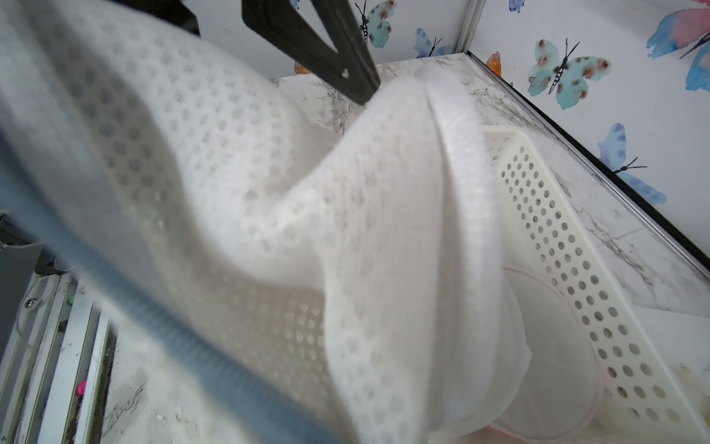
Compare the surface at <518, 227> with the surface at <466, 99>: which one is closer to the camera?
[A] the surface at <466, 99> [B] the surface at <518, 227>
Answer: A
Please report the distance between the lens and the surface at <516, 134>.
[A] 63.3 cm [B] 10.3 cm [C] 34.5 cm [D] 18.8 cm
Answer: C
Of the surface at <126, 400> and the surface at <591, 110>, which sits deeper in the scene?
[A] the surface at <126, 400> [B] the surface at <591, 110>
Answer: B
